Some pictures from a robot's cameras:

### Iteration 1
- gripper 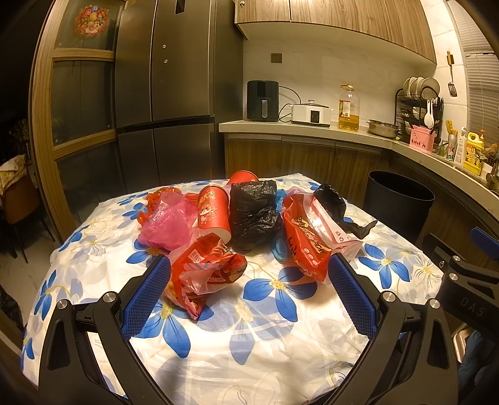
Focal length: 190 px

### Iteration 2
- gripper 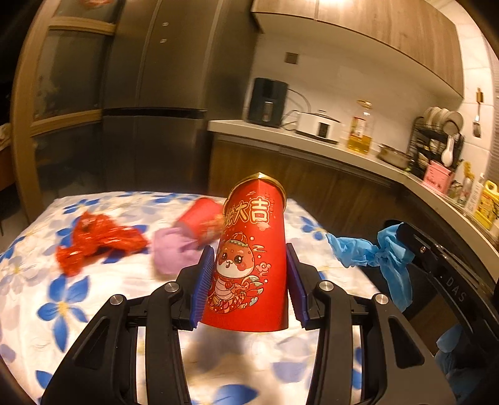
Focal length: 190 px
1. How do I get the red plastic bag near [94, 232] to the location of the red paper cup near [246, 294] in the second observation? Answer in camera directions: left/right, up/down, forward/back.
right: 21.4 centimetres, down: 0.2 centimetres, back: 12.1 centimetres
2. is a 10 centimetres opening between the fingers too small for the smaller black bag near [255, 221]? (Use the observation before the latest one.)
no
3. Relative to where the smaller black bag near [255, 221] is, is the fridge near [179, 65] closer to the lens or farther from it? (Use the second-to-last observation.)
farther
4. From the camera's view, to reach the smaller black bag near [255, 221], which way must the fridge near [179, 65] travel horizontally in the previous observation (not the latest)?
right
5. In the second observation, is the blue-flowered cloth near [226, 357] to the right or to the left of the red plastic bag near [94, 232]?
right
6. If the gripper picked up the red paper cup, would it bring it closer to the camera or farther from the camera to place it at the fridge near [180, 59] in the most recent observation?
farther
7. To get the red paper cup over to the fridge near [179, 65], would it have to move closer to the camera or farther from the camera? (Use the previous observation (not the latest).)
farther
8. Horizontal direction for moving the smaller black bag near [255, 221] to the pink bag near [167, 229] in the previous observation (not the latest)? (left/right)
left
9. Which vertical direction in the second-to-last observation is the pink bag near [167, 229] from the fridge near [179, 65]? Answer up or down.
down
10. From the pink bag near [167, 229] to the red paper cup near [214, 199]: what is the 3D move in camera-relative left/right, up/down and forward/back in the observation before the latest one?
right: 4.3 centimetres, up: 4.0 centimetres, forward: 9.1 centimetres
